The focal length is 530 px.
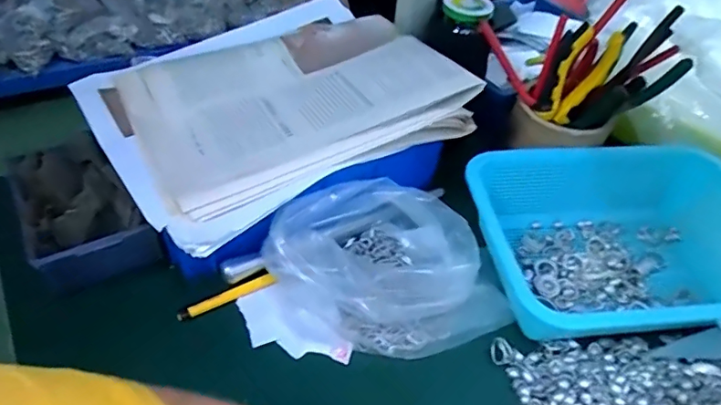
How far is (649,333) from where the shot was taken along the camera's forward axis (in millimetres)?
452

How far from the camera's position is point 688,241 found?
0.537m

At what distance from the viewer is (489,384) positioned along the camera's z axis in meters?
0.415

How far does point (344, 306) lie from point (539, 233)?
224mm

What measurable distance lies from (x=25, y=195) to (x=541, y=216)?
48.5cm

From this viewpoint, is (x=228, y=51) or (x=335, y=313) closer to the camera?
(x=335, y=313)

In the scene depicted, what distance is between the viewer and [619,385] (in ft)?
1.303

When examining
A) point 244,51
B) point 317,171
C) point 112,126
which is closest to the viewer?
point 317,171

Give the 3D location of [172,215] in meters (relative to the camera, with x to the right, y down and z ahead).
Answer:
(-0.140, 0.010, 0.389)

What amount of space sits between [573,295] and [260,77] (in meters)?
0.352

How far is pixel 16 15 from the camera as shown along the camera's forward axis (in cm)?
219.8

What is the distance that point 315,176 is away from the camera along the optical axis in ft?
1.370

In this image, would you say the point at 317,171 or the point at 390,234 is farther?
the point at 390,234

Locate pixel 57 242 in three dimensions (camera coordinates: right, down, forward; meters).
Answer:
(-0.253, 0.033, 0.437)

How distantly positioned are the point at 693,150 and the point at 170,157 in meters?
0.512

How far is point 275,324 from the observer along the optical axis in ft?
1.440

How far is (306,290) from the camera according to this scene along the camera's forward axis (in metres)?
0.455

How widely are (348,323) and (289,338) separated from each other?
5.0cm

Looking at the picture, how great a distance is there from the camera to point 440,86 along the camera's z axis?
18.07 inches

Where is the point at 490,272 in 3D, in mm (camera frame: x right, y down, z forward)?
(122, 65, 492)

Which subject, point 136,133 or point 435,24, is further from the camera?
point 435,24

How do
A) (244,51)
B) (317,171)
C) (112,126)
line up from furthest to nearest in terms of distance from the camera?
(244,51) → (112,126) → (317,171)

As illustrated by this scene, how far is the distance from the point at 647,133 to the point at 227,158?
16.63 inches
